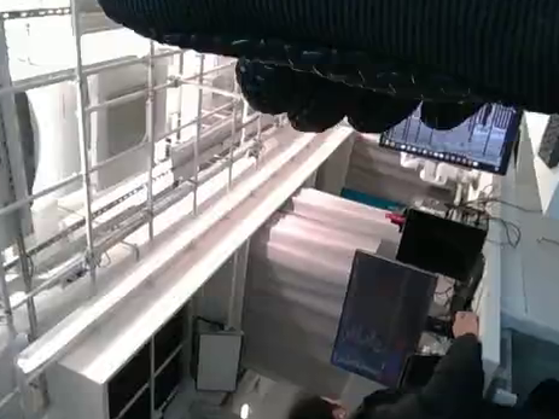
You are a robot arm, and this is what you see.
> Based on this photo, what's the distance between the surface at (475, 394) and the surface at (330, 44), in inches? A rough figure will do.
48in
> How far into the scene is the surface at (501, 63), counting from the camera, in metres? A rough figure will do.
0.06m
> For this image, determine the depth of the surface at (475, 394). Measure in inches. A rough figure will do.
44in
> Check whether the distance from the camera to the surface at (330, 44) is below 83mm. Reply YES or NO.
YES
